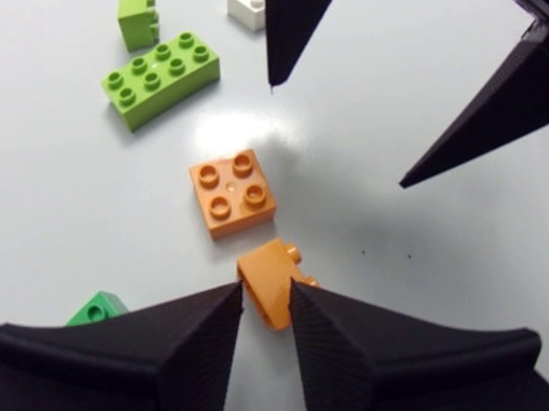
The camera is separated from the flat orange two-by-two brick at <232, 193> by 14.7 centimeters.
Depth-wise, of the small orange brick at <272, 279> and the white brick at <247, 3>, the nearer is the small orange brick.
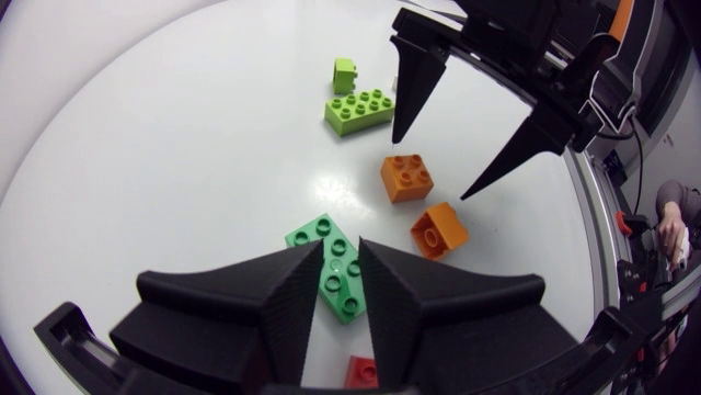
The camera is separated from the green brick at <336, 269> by 13.5 centimeters.
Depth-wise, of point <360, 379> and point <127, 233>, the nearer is point <360, 379>.
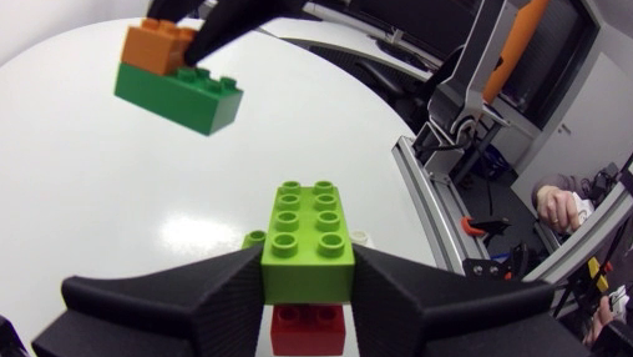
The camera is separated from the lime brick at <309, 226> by 11.4 centimeters.
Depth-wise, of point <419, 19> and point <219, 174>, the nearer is point <219, 174>.
